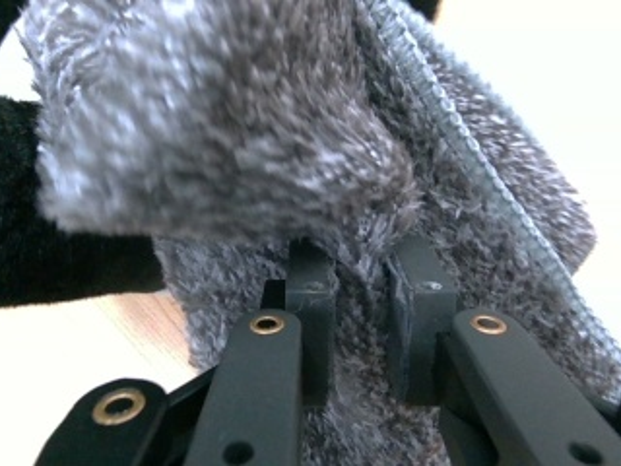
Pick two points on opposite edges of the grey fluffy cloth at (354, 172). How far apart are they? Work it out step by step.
Real span ≈ 9.9 cm
Edge pixels: (189, 338), (463, 64)
Span in pixels = √((463 − 189)² + (338 − 64)²) = 387 px
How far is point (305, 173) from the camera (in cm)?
8.1
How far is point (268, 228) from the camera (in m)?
0.086
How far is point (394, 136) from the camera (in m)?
0.098
